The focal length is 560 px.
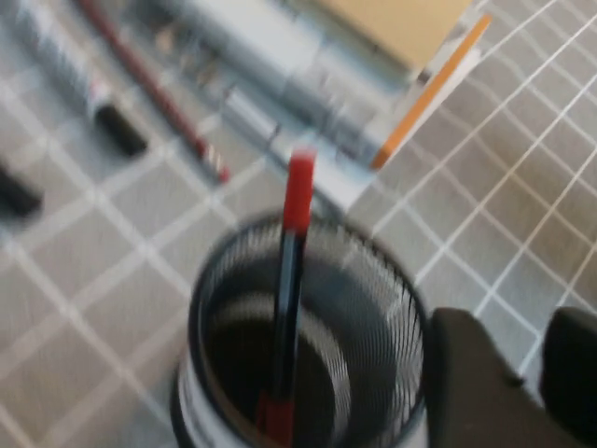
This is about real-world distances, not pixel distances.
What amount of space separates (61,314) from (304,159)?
150 millimetres

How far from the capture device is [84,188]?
30.2 cm

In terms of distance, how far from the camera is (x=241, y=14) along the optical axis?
1.202 ft

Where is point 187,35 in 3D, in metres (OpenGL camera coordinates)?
(-0.067, 0.126, -0.367)

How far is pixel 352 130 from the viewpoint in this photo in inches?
13.92

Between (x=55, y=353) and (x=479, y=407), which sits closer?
(x=479, y=407)

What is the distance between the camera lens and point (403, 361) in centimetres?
22.2

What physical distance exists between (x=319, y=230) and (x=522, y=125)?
27.9 centimetres

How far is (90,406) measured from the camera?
10.06 inches

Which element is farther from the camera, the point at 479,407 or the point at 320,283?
the point at 320,283

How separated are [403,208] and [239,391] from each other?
0.528 feet

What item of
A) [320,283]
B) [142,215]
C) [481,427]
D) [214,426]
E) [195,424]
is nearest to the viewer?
[481,427]

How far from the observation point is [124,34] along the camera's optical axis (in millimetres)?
354

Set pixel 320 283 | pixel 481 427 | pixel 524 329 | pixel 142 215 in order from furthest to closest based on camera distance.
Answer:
pixel 524 329
pixel 142 215
pixel 320 283
pixel 481 427

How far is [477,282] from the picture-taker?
0.35m

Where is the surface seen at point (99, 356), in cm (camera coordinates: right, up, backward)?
(-9.0, -5.8, -26.6)

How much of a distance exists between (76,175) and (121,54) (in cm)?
8.7

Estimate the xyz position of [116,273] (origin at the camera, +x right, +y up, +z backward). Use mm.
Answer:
(-89, -21, -286)

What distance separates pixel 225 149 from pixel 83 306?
124 millimetres

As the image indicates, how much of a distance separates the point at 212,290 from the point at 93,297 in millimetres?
91

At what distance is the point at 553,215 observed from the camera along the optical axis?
1.307 ft

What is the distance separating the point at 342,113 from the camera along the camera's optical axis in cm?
35.4

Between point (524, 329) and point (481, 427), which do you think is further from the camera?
point (524, 329)
